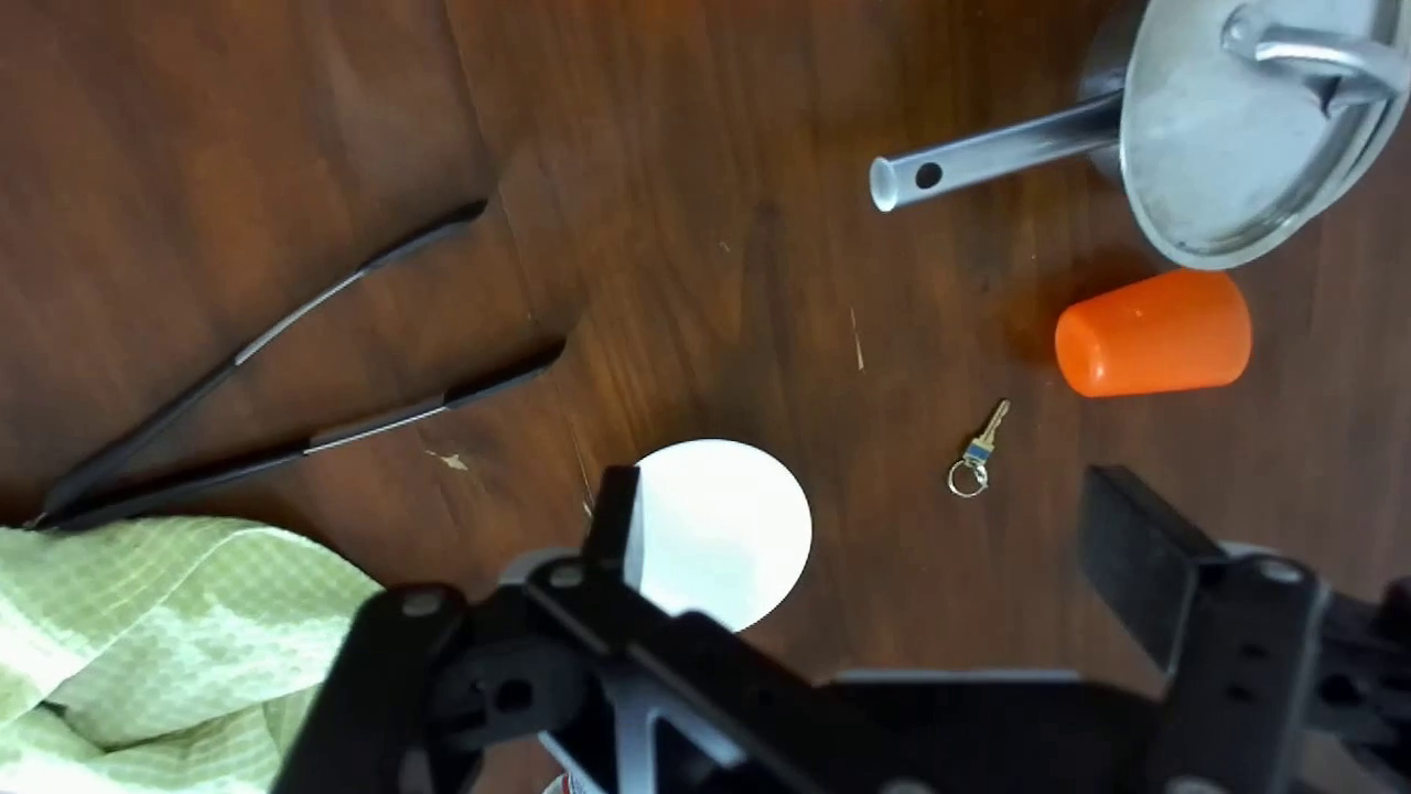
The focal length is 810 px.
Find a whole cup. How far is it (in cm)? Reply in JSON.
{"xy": [1155, 333], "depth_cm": 46.6}
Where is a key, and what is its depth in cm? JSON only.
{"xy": [978, 450], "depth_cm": 53.5}
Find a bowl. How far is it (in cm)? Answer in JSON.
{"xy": [729, 529], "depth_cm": 50.9}
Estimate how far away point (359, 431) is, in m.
0.435
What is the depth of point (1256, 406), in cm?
58.2
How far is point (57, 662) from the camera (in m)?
0.391
